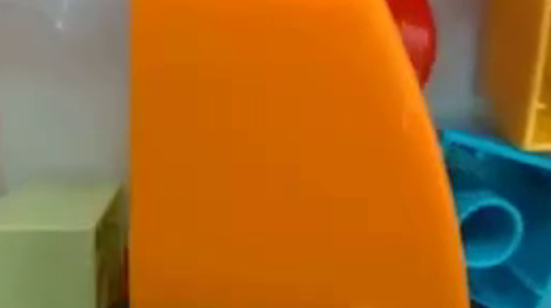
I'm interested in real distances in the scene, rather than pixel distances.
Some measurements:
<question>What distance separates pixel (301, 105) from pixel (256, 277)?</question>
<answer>1.9 centimetres</answer>
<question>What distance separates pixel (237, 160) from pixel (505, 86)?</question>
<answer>7.1 centimetres</answer>
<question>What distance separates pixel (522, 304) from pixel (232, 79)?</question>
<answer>8.6 centimetres</answer>
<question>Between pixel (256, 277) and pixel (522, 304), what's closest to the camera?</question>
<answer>pixel (256, 277)</answer>
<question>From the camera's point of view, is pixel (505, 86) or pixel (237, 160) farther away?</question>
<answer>pixel (505, 86)</answer>
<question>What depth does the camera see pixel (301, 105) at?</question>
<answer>7.1 centimetres</answer>
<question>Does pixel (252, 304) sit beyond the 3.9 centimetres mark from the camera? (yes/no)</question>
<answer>yes</answer>
